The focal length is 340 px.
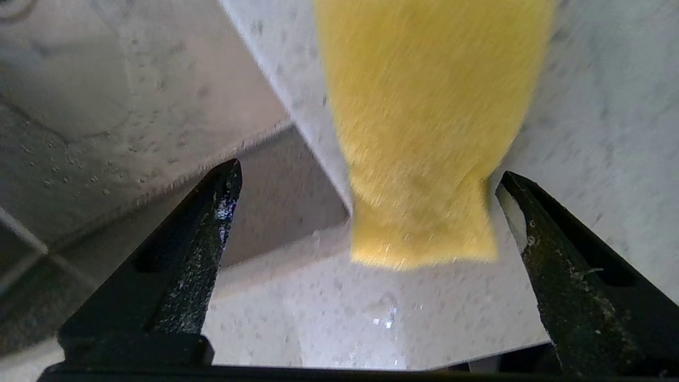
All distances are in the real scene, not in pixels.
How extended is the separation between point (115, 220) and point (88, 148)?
96 millimetres

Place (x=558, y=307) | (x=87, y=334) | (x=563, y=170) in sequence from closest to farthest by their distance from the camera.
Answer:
1. (x=87, y=334)
2. (x=558, y=307)
3. (x=563, y=170)

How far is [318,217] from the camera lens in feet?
0.585

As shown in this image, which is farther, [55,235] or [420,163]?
[55,235]

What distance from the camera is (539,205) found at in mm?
99

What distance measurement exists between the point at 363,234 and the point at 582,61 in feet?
0.316

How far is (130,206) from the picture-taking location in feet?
1.352

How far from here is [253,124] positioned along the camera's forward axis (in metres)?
0.347

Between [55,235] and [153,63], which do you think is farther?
[55,235]

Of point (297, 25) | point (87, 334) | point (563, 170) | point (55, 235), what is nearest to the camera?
point (87, 334)

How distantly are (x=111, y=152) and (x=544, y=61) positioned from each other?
0.415m

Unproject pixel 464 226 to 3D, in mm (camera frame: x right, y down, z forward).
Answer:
(48, 13, 131)

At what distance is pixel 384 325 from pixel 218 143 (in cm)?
26.5

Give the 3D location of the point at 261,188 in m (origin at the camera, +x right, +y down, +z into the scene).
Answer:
(-0.059, -0.003, 0.256)

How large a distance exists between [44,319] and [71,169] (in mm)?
174

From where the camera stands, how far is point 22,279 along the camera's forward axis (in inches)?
17.55

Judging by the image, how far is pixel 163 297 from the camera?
0.069m

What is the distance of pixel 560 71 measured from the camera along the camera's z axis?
0.114 metres

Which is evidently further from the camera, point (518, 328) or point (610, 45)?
point (518, 328)

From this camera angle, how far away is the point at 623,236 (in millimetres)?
143

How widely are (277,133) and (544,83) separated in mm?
266

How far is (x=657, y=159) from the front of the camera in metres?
0.122

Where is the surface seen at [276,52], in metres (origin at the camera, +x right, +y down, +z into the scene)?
(-0.021, -0.047, 0.114)
